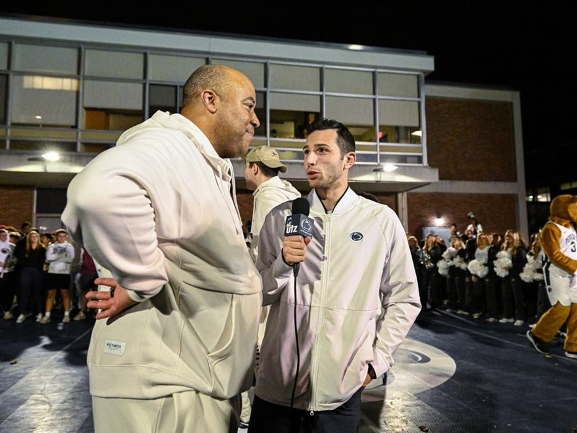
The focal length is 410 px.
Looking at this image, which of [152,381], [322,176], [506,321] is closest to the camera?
[152,381]

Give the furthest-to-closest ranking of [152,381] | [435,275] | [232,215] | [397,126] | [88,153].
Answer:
[397,126]
[88,153]
[435,275]
[232,215]
[152,381]

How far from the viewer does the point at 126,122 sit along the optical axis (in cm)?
1593

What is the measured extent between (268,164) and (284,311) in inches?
63.2

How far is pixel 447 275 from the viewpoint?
433 inches

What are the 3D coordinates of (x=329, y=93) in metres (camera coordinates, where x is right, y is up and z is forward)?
(1.67, 5.05, 17.09)

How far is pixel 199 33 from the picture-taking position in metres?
15.6

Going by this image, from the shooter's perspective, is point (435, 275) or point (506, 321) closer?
point (506, 321)

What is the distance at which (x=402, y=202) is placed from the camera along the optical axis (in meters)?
18.6

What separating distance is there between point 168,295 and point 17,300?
11.3 m

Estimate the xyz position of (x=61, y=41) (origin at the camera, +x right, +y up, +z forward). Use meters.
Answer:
(-8.13, 6.28, 14.77)

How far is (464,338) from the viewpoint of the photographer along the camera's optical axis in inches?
288

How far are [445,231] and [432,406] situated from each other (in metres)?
15.6

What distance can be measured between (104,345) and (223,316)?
0.35 m

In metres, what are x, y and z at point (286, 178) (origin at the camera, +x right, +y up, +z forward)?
(-0.06, 1.40, 15.30)

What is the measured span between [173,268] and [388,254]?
1.25 m

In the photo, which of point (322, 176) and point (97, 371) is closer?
point (97, 371)

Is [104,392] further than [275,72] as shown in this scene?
No

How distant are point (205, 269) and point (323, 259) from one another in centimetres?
91

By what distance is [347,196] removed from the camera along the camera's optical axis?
2.15 metres

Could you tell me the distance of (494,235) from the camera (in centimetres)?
966

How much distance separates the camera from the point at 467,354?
6.20m

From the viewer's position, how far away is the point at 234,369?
1249 millimetres
